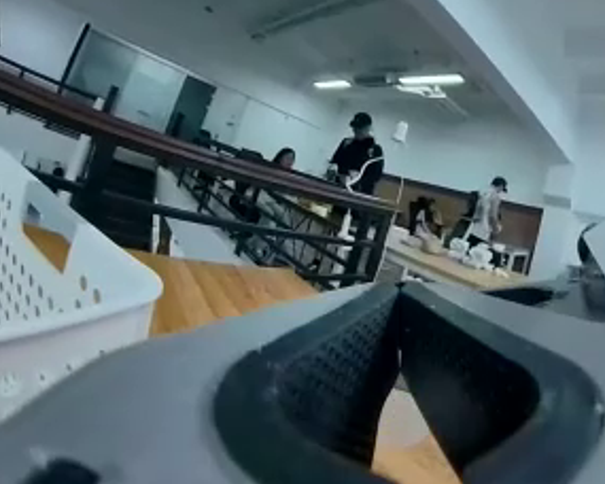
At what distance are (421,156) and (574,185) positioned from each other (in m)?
2.711

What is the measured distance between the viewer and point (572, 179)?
3.301 metres

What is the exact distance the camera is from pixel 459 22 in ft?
4.563

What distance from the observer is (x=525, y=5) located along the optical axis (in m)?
1.755

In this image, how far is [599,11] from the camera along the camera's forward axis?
5.509 feet

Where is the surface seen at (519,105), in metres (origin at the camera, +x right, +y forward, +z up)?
(1.899, 2.200, 1.122)

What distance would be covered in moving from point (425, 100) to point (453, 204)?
210.5cm

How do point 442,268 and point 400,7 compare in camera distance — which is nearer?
point 442,268

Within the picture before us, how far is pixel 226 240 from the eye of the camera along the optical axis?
333.4 centimetres

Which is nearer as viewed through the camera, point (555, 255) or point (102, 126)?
point (102, 126)

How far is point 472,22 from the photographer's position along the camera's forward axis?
1.454 m

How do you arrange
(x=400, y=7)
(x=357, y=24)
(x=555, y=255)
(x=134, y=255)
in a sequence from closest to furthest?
(x=134, y=255) < (x=400, y=7) < (x=555, y=255) < (x=357, y=24)

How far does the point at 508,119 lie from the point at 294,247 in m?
3.985

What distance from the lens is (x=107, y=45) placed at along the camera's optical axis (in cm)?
520.5

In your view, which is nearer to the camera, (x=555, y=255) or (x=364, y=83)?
(x=555, y=255)

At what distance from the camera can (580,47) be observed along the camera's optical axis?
2.256m

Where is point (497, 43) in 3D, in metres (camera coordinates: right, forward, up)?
(1.366, 1.668, 1.362)

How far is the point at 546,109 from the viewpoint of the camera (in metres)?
2.410

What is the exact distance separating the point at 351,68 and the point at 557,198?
14.731 ft

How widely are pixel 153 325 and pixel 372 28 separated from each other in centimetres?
494.8

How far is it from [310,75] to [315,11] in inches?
74.32

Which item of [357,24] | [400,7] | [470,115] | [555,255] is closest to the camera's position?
[400,7]

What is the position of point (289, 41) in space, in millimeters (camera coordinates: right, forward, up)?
(-430, 5473, 3809)
